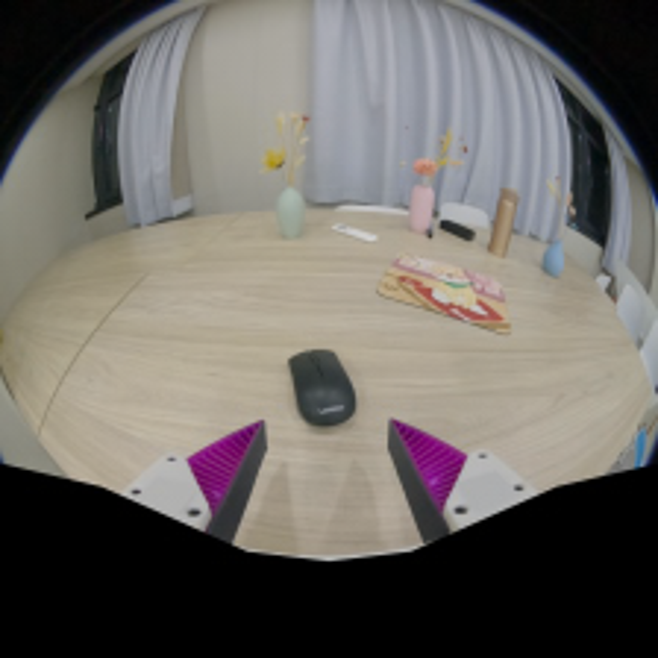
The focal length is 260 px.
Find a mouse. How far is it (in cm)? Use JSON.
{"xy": [324, 389], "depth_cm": 24.6}
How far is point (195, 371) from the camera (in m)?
0.30
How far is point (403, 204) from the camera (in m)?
1.20
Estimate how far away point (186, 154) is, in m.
0.97
